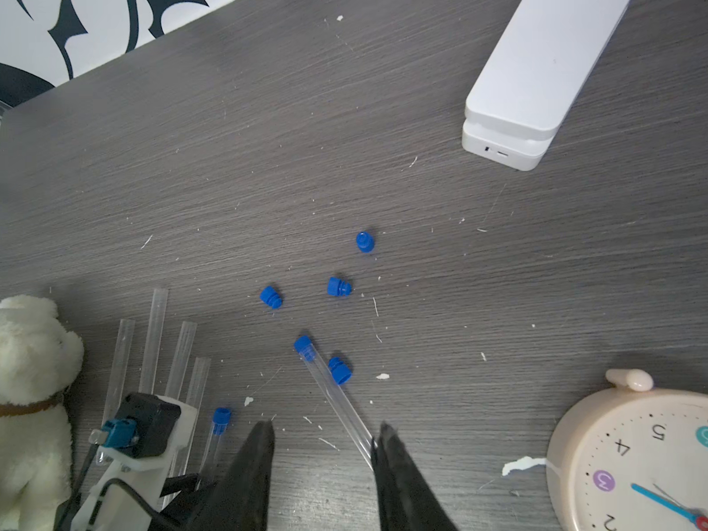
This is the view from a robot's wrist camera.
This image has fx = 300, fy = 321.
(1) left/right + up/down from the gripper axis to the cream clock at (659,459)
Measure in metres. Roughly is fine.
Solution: Move the gripper 0.19m right and 0.08m down.
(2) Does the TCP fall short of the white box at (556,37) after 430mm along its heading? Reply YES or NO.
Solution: NO
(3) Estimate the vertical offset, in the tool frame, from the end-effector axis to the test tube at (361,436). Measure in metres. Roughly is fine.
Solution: Go 0.15m down.
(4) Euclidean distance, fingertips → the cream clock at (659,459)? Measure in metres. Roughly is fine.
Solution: 0.21m.
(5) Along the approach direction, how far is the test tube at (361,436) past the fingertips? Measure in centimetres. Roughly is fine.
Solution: Approx. 11cm.
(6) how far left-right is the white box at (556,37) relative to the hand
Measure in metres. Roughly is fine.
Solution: Something like 0.16m right.
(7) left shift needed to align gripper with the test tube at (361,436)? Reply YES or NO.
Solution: NO
